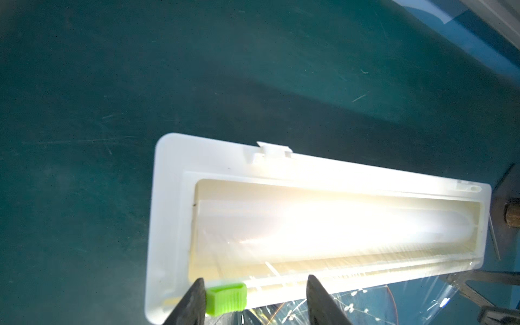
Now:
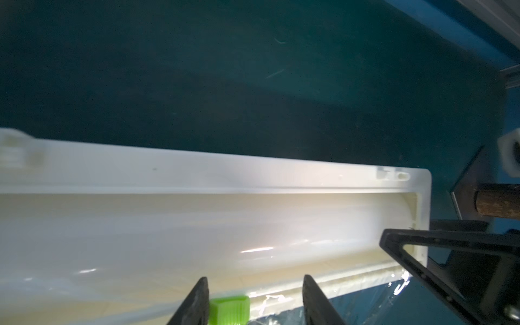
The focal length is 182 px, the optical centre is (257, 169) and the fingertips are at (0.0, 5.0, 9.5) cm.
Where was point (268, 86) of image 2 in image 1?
[353, 108]
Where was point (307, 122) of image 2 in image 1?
[378, 138]
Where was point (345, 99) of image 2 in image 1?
[407, 120]
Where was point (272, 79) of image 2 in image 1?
[356, 102]
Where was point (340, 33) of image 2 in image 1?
[407, 64]
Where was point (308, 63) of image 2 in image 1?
[382, 89]
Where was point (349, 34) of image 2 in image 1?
[414, 65]
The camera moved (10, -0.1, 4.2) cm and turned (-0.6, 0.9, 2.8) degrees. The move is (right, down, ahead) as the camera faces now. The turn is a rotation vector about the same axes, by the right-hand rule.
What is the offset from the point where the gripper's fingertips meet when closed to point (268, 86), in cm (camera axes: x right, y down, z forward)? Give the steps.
Same point in image 1: (353, 108)
Lens distortion: small
Without the rotation = (353, 108) rotated by (0.6, -0.9, -2.8) degrees = (347, 102)
Shift in x = 347 - 268 = 79 px
Pixels from centre = 347 - 257 = 90 px
Depth = (focal length · move right - pixels from centre · move ahead) / shift = (182 · 10 - 90 · 4.2) / 79 = (1820 - 378) / 79 = 1442 / 79 = 18.3 cm
Right of the camera ≈ 1.1 cm
Down from the camera ≈ -7.8 cm
From the fingertips = (right, down, depth) - fingertips = (1.1, -7.8, 18.3) - (0.0, 5.0, 9.5) = (1.1, -12.8, 8.8) cm
Between the fingers? no
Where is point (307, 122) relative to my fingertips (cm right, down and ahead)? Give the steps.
Same point in image 1: (378, 138)
Lens distortion: small
Without the rotation = (378, 138) rotated by (0.6, -0.9, -2.8) degrees = (372, 131)
Shift in x = 372 - 307 = 65 px
Pixels from centre = 372 - 257 = 115 px
Depth = (focal length · move right - pixels from centre · move ahead) / shift = (182 · 10 - 115 · 4.2) / 65 = (1820 - 483) / 65 = 1337 / 65 = 20.6 cm
Right of the camera ≈ 5.6 cm
Down from the camera ≈ -4.9 cm
From the fingertips = (right, down, depth) - fingertips = (5.6, -4.9, 20.6) - (0.0, 5.0, 9.5) = (5.6, -9.9, 11.1) cm
Between the fingers? no
